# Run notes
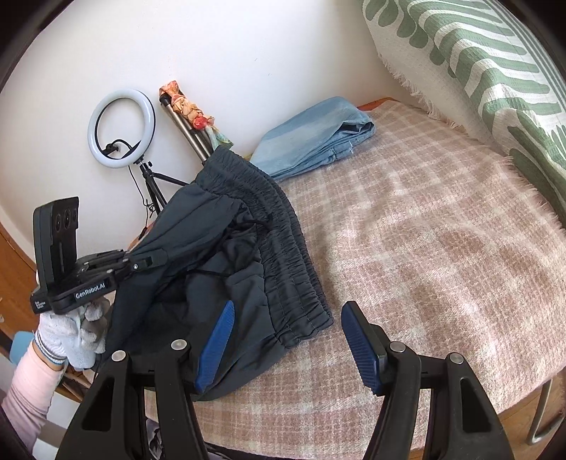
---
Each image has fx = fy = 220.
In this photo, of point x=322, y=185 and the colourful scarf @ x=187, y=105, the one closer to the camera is point x=322, y=185.
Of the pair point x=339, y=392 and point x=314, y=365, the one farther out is point x=314, y=365.
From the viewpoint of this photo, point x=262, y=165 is 14.7in away.
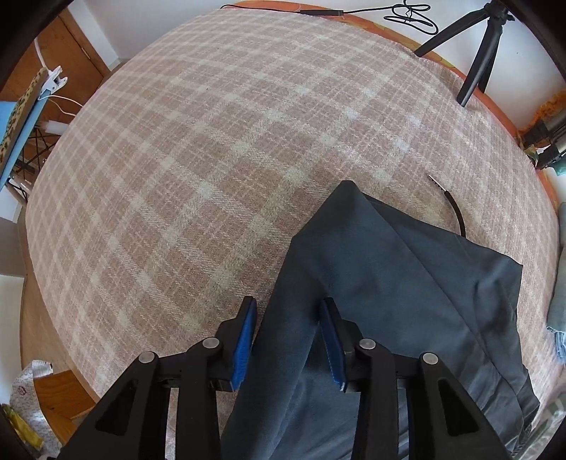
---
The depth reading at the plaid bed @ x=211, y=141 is 5.8in.
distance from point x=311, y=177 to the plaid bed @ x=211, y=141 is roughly 3.2in
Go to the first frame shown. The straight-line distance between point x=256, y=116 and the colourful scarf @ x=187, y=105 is 7.4in.
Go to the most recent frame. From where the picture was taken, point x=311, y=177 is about 5.4in away.
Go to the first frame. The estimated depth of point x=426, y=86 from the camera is 10.3in.
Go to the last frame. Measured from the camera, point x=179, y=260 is 5.2in away.
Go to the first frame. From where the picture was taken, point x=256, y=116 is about 20.2in away.
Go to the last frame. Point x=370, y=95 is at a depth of 6.0in.
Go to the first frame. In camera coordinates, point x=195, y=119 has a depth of 17.7in.
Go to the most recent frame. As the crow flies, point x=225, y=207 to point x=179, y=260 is 1.8in.
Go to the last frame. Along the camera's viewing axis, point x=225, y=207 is 5.4in out.
